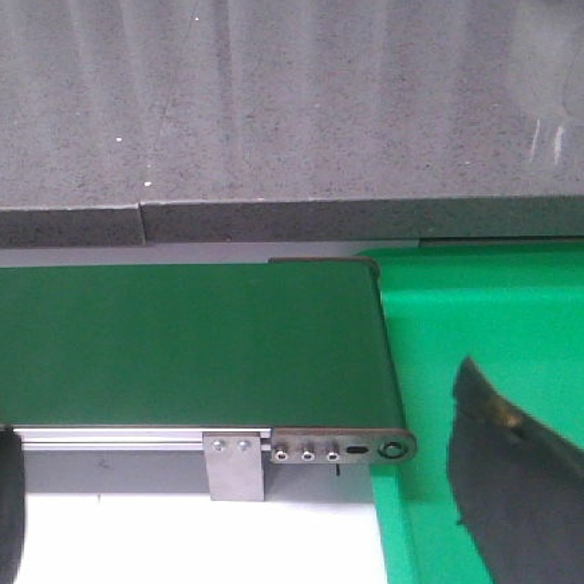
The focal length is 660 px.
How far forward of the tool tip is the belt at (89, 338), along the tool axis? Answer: About 11.7 in.
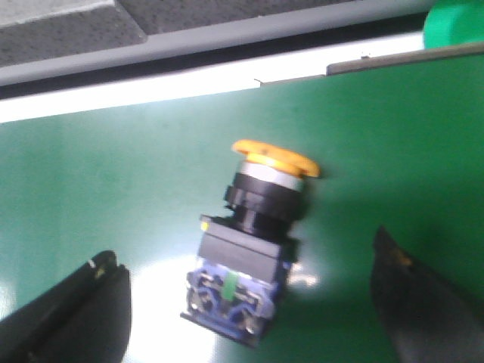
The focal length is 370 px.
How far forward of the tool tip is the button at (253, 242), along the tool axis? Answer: About 0.9 in.
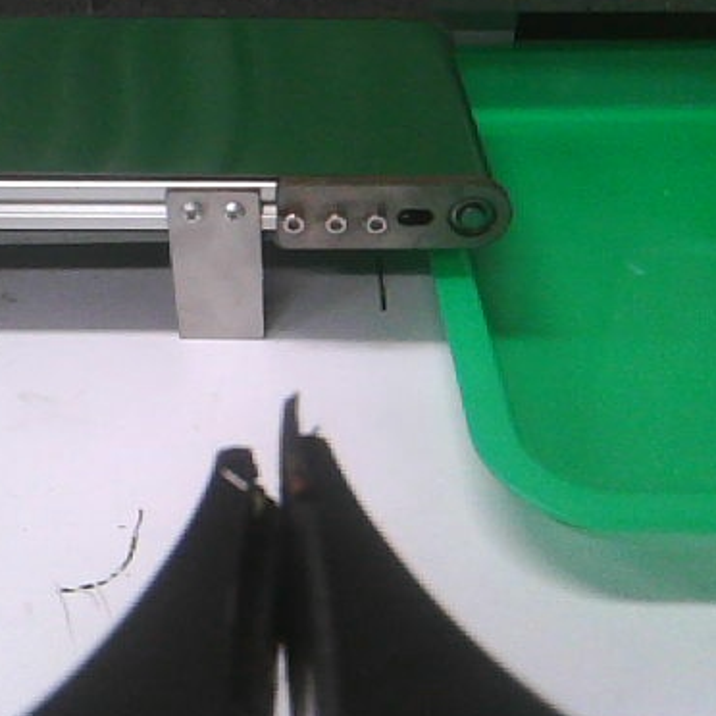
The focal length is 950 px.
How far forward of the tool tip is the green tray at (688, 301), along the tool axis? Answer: About 9.9 in.
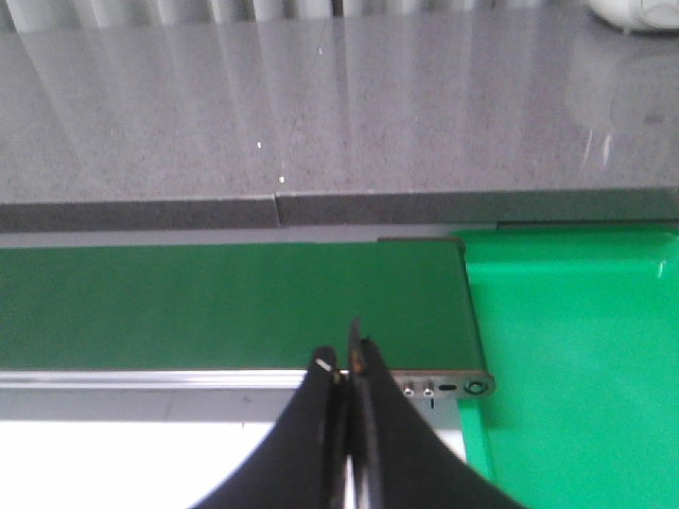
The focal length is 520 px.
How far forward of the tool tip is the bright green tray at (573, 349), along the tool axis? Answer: About 12.0 in.
